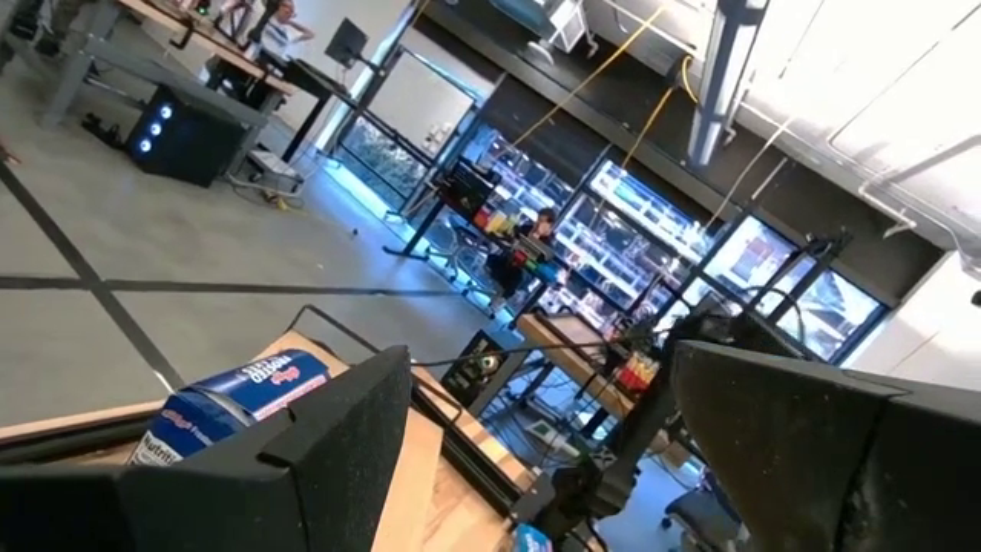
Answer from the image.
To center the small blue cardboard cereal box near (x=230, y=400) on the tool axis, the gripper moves 11.3 cm to the left and 5.3 cm down.
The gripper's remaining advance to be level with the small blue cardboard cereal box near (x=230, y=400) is 6.6 cm.
